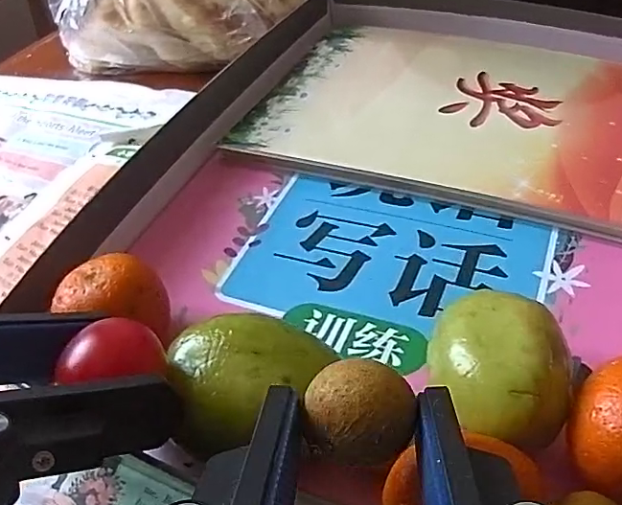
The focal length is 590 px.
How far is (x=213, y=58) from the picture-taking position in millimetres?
355

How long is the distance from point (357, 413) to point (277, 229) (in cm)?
13.6

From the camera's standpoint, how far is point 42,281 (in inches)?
7.91

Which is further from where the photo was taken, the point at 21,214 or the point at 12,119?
the point at 12,119

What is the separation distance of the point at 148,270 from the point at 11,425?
0.313ft

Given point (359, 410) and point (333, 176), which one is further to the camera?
point (333, 176)

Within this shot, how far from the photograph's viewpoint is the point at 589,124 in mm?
248

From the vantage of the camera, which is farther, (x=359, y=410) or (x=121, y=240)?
(x=121, y=240)

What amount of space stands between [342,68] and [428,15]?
0.233 ft

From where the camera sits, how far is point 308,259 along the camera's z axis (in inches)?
8.82

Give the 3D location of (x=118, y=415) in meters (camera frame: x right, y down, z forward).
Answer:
(-0.043, 0.036, 0.122)

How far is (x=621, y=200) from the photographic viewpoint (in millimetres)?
209

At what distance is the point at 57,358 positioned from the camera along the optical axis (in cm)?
14.7

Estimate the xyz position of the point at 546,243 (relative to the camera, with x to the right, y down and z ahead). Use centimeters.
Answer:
(8.9, -0.3, 21.1)

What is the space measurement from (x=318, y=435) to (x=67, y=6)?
39.1 centimetres

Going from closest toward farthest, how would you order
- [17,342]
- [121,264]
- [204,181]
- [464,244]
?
1. [17,342]
2. [121,264]
3. [464,244]
4. [204,181]

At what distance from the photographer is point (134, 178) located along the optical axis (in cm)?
24.0

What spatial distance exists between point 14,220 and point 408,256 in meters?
0.20

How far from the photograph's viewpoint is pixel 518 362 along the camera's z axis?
0.445 ft

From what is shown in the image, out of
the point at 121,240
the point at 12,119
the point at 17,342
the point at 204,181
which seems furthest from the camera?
the point at 12,119

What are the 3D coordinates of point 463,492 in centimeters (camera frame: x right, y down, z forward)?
(2.3, 3.7, 8.3)

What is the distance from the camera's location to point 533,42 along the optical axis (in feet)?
1.00

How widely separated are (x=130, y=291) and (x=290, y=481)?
0.332ft
